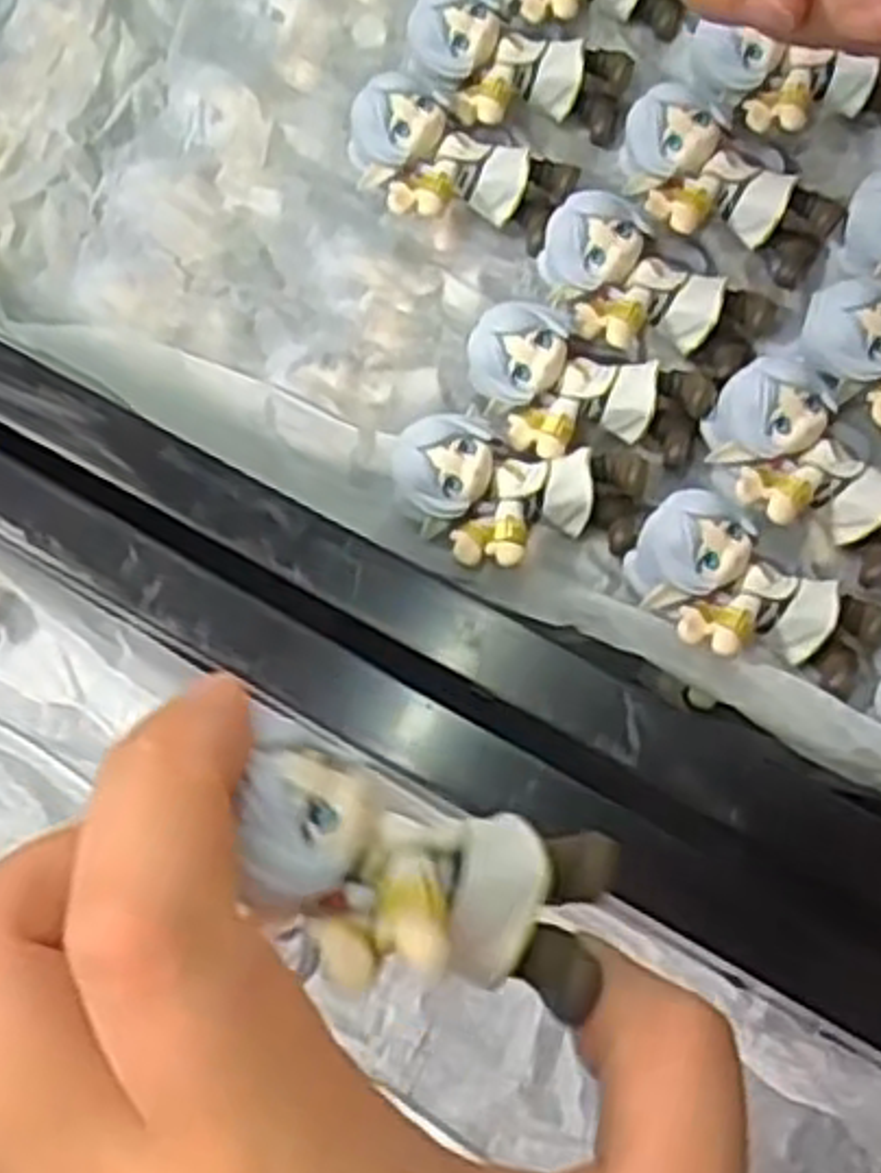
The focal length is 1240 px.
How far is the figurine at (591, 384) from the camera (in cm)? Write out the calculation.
Edges: (466, 348), (694, 438)
Physical size ≈ 6.4 cm
Size in pixels = sqrt((694 - 466)^2 + (438 - 348)^2) = 245 px
Depth = focal length * physical size / size in pixels = 1240 * 6.4 / 245 = 32.4 cm
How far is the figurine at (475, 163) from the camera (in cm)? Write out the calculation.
Edges: (348, 119), (543, 222)
Physical size ≈ 6.1 cm
Size in pixels = sqrt((543 - 348)^2 + (222 - 119)^2) = 221 px
Depth = focal length * physical size / size in pixels = 1240 * 6.1 / 221 = 34.2 cm
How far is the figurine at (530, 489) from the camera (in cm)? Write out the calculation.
Edges: (394, 482), (646, 482)
Physical size ≈ 6.4 cm
Size in pixels = 646 - 394 = 252 px
Depth = focal length * physical size / size in pixels = 1240 * 6.4 / 252 = 31.5 cm
